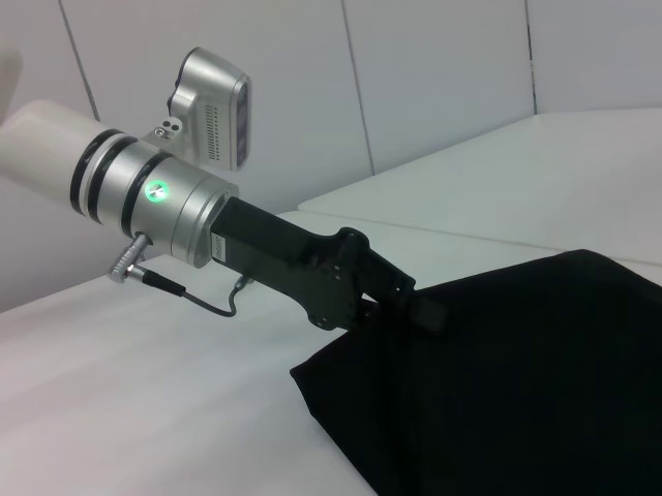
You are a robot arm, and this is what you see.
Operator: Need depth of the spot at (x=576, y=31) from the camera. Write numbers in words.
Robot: one hundred nine centimetres
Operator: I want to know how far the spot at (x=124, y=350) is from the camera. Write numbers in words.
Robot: fifty-five centimetres
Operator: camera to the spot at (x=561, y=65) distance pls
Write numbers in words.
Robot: one hundred thirteen centimetres
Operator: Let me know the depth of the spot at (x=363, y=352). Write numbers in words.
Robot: forty-two centimetres
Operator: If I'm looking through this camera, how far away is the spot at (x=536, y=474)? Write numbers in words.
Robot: thirty centimetres
